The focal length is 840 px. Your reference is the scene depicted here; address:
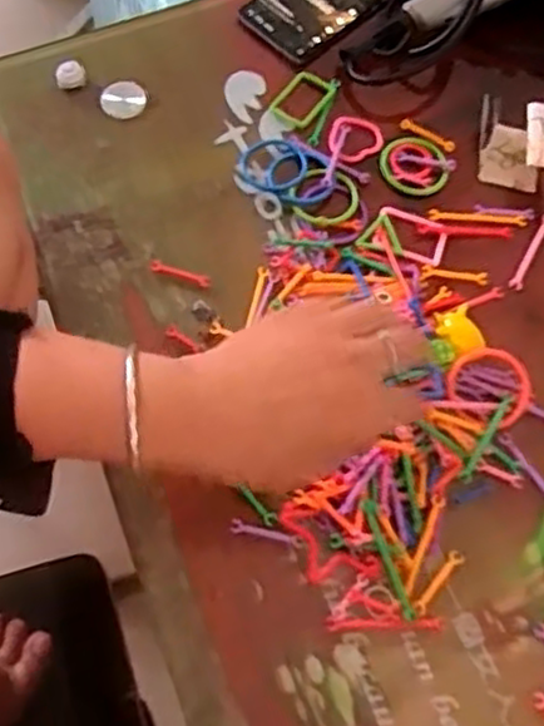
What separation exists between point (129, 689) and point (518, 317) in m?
0.458

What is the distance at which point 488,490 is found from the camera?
0.536m

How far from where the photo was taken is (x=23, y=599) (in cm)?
77.8

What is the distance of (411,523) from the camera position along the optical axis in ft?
1.703

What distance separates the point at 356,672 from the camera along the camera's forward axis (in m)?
0.503

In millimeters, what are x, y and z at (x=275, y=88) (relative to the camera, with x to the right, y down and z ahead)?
(4, -208, 616)

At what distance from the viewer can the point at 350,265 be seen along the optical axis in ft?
1.867

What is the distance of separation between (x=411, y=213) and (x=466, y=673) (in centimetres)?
27.1

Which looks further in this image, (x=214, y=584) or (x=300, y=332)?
(x=214, y=584)

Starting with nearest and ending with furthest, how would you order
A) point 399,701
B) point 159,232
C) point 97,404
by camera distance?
point 97,404 < point 399,701 < point 159,232

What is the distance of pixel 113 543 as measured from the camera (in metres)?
0.947

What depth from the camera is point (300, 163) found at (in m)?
0.588

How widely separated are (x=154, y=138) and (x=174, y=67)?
65mm

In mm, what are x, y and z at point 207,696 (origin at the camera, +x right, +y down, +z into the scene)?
(-37, 163, 478)

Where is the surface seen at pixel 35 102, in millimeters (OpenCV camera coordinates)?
(-175, -191, 584)

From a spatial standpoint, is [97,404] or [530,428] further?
[530,428]

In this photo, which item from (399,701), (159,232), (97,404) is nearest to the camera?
(97,404)

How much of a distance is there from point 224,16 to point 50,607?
528 millimetres

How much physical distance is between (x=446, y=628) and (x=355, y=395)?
172 millimetres

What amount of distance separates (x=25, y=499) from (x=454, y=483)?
0.245 meters

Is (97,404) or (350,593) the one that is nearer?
(97,404)

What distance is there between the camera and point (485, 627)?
0.517 m

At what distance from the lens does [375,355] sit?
41.5cm
